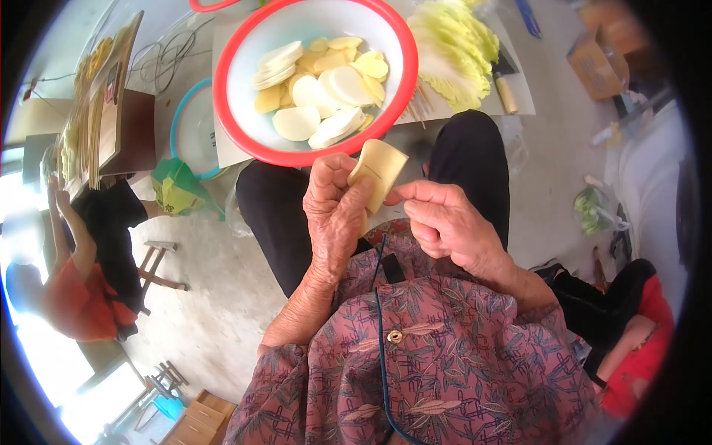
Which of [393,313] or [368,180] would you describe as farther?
[368,180]

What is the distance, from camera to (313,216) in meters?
0.224

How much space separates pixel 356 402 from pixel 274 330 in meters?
0.167

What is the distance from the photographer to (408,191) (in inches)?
9.30

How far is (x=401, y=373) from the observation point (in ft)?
0.502

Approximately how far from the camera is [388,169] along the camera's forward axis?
234 mm

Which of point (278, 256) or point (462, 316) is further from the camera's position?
point (278, 256)

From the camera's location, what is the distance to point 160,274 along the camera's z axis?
3.067ft

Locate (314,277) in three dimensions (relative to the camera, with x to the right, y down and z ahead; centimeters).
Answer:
(-3.7, 7.4, 25.3)

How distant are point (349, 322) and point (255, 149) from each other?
0.296 meters

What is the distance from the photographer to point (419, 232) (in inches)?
9.14

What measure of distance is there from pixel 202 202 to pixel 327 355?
66.4 centimetres

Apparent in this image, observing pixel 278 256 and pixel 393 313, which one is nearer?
pixel 393 313

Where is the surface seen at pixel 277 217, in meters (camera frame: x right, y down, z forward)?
(-0.105, 0.005, 0.340)

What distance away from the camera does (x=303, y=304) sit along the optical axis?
0.864 ft

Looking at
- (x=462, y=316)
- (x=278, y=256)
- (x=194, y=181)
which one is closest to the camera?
(x=462, y=316)

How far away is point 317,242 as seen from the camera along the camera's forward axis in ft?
0.766

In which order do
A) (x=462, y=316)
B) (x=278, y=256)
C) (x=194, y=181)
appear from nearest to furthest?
(x=462, y=316) < (x=278, y=256) < (x=194, y=181)

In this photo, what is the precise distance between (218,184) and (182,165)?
24.3 cm

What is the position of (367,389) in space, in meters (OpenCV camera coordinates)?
(0.019, 0.157, 0.159)

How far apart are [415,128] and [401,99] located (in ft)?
1.426

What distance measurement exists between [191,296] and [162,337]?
69.6 centimetres

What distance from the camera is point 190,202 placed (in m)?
0.605
